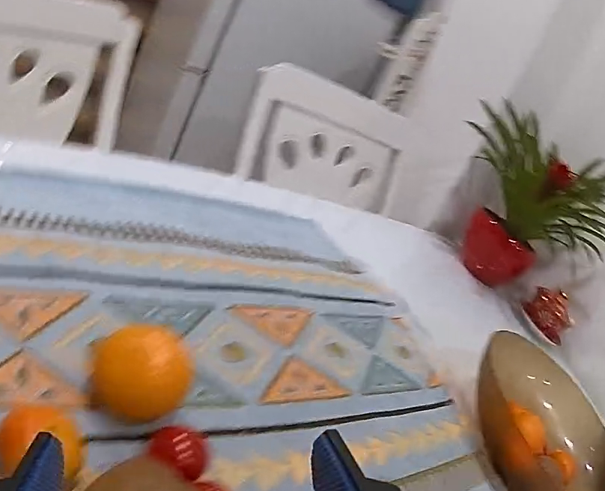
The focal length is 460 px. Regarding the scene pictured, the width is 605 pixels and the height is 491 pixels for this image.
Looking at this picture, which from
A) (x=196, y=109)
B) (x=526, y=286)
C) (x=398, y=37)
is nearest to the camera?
(x=526, y=286)

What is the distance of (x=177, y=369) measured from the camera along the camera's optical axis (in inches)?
9.35

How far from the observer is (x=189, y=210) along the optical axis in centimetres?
48.6

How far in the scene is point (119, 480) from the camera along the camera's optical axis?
6.50 inches

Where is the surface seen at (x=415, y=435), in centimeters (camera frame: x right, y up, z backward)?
(10.2, -15.3, -36.1)

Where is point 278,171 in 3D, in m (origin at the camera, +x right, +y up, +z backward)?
(-0.038, 0.125, -0.781)

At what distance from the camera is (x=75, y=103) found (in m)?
0.60

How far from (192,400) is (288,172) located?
1.865 feet

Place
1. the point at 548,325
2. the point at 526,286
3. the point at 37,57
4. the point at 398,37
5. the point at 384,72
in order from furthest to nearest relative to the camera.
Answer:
the point at 398,37
the point at 384,72
the point at 526,286
the point at 548,325
the point at 37,57

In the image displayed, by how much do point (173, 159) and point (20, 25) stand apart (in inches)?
28.52

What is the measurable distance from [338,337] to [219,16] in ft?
3.07

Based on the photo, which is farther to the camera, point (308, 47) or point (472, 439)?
point (308, 47)

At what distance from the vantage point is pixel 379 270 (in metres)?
0.63

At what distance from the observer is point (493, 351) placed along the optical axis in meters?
0.47

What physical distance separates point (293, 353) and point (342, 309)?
10.3 centimetres

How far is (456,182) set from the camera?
0.90 meters

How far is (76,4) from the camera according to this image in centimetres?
53.7

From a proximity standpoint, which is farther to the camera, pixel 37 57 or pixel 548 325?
pixel 548 325

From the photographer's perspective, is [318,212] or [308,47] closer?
[318,212]

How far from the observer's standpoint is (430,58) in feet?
3.19

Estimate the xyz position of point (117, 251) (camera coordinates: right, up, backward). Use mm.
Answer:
(-146, -2, -346)

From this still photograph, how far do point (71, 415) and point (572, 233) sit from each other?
947mm

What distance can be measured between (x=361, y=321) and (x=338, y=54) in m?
1.00
